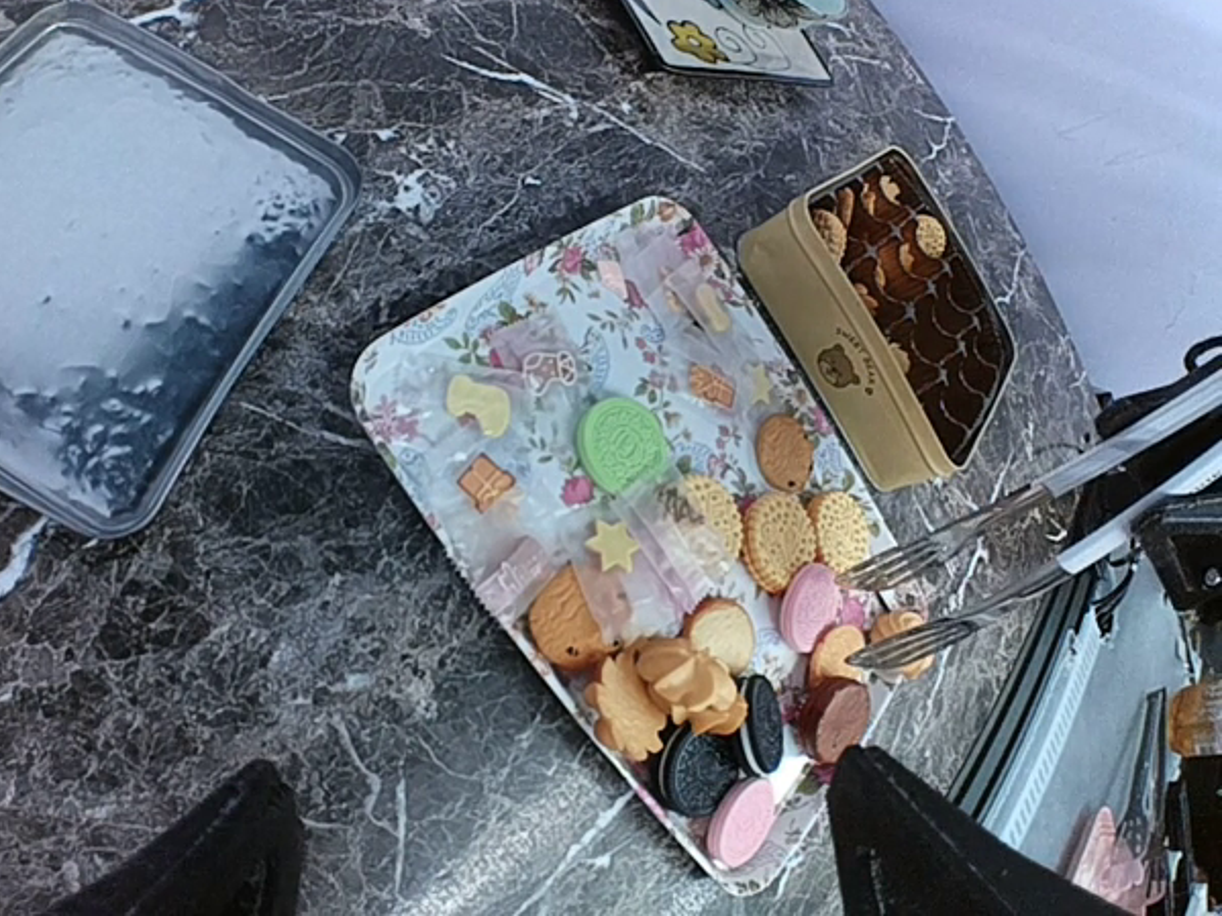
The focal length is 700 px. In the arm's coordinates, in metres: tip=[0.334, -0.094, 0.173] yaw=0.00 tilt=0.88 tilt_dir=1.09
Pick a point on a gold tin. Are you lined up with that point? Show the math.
Gold tin: pixel (910, 427)
Spot straight below the gripper: (346, 718)
Error right in the picture: about 0.281 m
Error up in the picture: about 0.135 m
Picture right, in the arm's axes = (cos(yaw), sin(yaw)) = (cos(0.00), sin(0.00)) = (1.000, 0.000)
Picture up, in the arm's axes = (-sin(yaw), cos(yaw)) = (0.000, 1.000)
Move = error right * picture right + error up * picture up = 0.281 * (1.000, 0.000) + 0.135 * (0.000, 1.000) = (0.281, 0.135) m
Target = tip + move = (0.334, -0.094) + (0.281, 0.135) = (0.615, 0.041) m
Distance to move = sqrt(0.281^2 + 0.135^2) = 0.312 m
Lined up (within 0.02 m)? 0.312 >= 0.02, so no
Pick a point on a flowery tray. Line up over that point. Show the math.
Flowery tray: pixel (594, 288)
Spot straight below the gripper: (346, 718)
Error right in the picture: about 0.103 m
Error up in the picture: about 0.190 m
Picture right, in the arm's axes = (cos(yaw), sin(yaw)) = (cos(0.00), sin(0.00)) = (1.000, 0.000)
Picture up, in the arm's axes = (-sin(yaw), cos(yaw)) = (0.000, 1.000)
Move = error right * picture right + error up * picture up = 0.103 * (1.000, 0.000) + 0.190 * (0.000, 1.000) = (0.103, 0.190) m
Target = tip + move = (0.334, -0.094) + (0.103, 0.190) = (0.437, 0.096) m
Distance to move = sqrt(0.103^2 + 0.190^2) = 0.216 m
Lined up already (within 0.02 m)? 0.216 >= 0.02, so no
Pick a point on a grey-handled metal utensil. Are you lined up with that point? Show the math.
Grey-handled metal utensil: pixel (1102, 539)
Spot straight below the gripper: (346, 718)
Error right in the picture: about 0.211 m
Error up in the picture: about 0.044 m
Picture right, in the arm's axes = (cos(yaw), sin(yaw)) = (cos(0.00), sin(0.00)) = (1.000, 0.000)
Picture up, in the arm's axes = (-sin(yaw), cos(yaw)) = (0.000, 1.000)
Move = error right * picture right + error up * picture up = 0.211 * (1.000, 0.000) + 0.044 * (0.000, 1.000) = (0.211, 0.044) m
Target = tip + move = (0.334, -0.094) + (0.211, 0.044) = (0.545, -0.050) m
Distance to move = sqrt(0.211^2 + 0.044^2) = 0.216 m
Lined up (within 0.02 m)? 0.216 >= 0.02, so no
